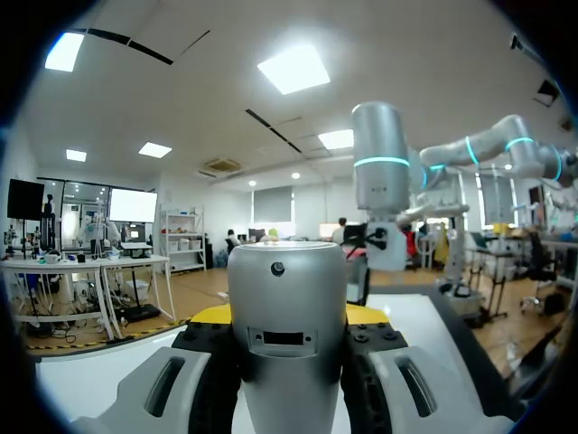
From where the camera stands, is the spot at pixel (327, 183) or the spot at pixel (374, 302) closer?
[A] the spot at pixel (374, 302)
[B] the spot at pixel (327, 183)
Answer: A
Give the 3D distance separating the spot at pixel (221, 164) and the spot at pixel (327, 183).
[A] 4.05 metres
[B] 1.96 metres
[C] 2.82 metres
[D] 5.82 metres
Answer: C
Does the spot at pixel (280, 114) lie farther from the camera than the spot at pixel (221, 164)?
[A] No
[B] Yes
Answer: A
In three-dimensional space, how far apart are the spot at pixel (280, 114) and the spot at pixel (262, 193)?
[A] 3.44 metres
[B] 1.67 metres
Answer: A
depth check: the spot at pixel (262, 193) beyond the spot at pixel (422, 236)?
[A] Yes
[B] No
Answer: A
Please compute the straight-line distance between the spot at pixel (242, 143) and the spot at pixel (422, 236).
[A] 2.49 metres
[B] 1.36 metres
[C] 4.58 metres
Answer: C
